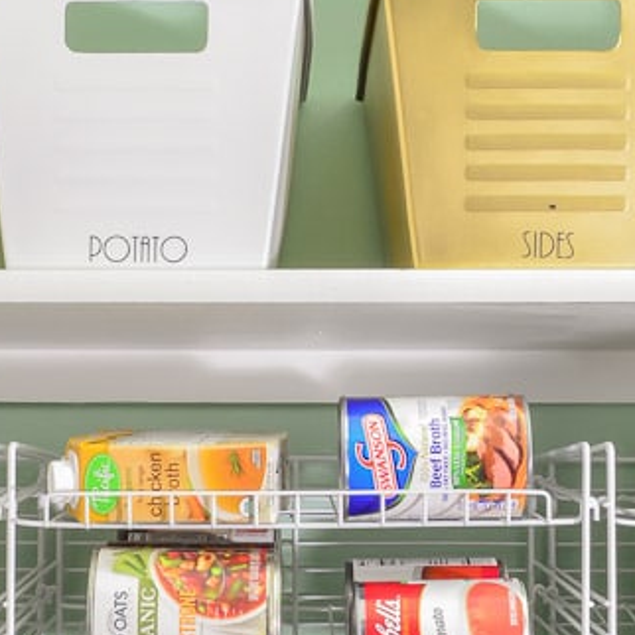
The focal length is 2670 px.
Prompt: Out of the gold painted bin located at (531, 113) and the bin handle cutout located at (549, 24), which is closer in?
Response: gold painted bin

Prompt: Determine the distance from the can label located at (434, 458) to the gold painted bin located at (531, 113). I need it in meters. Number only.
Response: 0.2

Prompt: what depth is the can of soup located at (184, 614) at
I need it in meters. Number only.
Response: 1.4

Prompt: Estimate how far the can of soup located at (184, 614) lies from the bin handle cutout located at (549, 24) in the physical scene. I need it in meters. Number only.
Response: 0.5

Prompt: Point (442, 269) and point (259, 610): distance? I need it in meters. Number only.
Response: 0.2

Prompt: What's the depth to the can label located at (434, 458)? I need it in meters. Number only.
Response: 1.4

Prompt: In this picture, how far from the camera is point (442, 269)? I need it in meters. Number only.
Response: 1.4

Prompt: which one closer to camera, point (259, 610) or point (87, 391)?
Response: point (259, 610)

